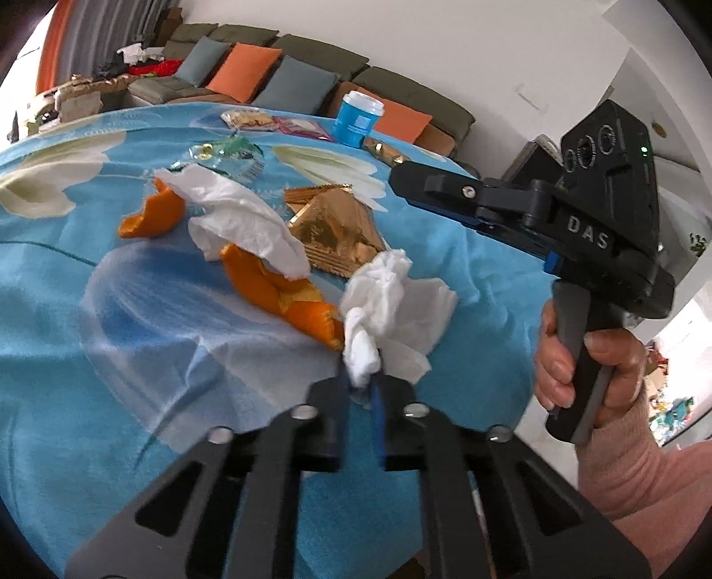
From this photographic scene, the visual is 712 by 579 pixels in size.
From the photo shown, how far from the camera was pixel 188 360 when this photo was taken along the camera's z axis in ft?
0.302

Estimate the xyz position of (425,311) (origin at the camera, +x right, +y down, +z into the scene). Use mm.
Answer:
(41, 14, 161)

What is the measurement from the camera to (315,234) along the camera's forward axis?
0.509ft

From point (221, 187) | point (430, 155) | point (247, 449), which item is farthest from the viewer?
point (430, 155)

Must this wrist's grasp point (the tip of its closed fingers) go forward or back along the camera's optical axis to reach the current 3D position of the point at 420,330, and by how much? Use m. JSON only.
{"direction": "forward", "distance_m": 0.024}

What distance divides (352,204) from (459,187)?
0.279 ft

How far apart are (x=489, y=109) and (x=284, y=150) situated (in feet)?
5.163

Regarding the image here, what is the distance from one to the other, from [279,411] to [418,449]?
5.8 centimetres

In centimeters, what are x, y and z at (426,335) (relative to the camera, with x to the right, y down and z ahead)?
(4.1, 2.7, 15.5)

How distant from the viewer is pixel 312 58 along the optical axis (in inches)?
46.60

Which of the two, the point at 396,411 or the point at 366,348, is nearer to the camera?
the point at 396,411

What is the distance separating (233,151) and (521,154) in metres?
1.639

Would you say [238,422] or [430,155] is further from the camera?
[430,155]

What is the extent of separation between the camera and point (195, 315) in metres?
0.107

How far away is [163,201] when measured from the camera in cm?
11.3

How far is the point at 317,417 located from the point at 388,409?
0.076 ft

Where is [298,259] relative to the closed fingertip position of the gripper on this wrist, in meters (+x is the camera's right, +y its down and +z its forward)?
(-0.029, -0.049, 0.001)

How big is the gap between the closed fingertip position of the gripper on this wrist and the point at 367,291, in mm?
34

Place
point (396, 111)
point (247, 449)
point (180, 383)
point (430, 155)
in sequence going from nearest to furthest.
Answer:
point (247, 449) < point (180, 383) < point (430, 155) < point (396, 111)

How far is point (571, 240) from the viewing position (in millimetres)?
73

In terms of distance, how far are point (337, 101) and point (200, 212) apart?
4.650 ft

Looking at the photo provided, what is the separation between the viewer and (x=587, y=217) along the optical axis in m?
0.069

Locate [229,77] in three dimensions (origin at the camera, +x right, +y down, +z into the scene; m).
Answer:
(-0.799, -1.314, 1.177)

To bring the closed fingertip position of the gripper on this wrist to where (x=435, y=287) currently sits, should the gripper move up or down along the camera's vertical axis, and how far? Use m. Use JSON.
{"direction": "up", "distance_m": 0.035}

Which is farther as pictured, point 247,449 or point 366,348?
point 366,348

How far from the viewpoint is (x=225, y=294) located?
121mm

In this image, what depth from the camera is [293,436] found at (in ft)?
0.215
